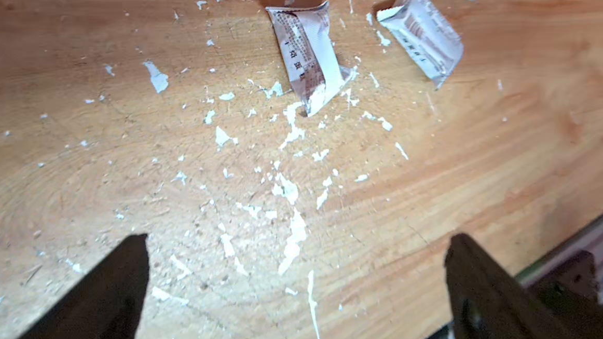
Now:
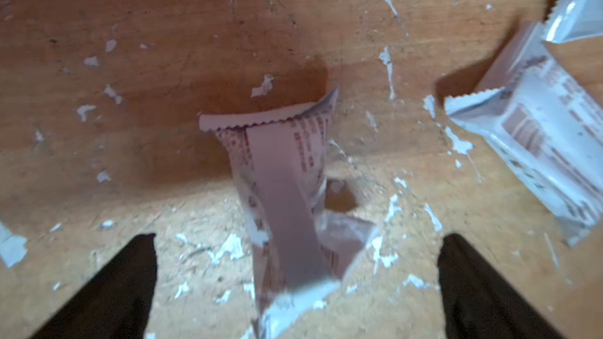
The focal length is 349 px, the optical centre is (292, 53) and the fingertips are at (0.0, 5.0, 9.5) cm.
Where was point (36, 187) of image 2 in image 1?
[174, 45]
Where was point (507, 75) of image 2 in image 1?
[404, 1]
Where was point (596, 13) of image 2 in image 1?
out of view
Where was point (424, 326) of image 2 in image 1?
[374, 141]
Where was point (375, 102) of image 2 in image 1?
[343, 14]
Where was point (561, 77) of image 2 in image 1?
[427, 2]
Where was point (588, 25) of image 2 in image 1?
out of view
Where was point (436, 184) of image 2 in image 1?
[375, 61]
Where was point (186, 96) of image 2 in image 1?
[252, 1]
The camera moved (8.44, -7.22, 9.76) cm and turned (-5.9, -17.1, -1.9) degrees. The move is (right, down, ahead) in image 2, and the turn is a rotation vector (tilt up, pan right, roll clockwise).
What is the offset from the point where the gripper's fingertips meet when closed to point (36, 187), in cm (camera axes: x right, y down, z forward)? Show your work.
In image 1: (174, 45)
Lens distortion: small
With the camera's turn undone = (174, 45) rotated by (5.9, 17.1, 1.9) degrees = (283, 8)
Disparity in x = 283 - 36 = 247 px
Pixels from centre = 283 - 292 = -9 px
Depth = (focal length * move right - pixels from centre * move ahead) / disparity = (349 * 8.44 - (-9) * 9.76) / 247 = (2945.56 - (-87.84)) / 247 = 3033.4 / 247 = 12.3 cm
Right of the camera: about -9.1 cm
Down from the camera: about 4.4 cm
From the fingertips = (right, down, depth) - fingertips = (-9.1, 4.4, 12.3) - (0.0, 5.0, 9.5) = (-9.1, -0.6, 2.8) cm
Would closing now pinch that exact spot? no
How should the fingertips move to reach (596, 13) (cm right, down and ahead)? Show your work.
In image 1: out of view, so can't triangulate
Depth: about 14.9 cm
Right of the camera = (x - centre x) * depth / focal length = (596 - 292) * 14.9 / 349 = 13.0 cm
Down from the camera = (y - centre y) * depth / focal length = (13 - 53) * 14.9 / 349 = -1.7 cm
From the fingertips = (right, down, depth) - fingertips = (13.0, -1.7, 14.9) - (0.0, 5.0, 9.5) = (13.0, -6.7, 5.4) cm
Would closing now pinch that exact spot? no
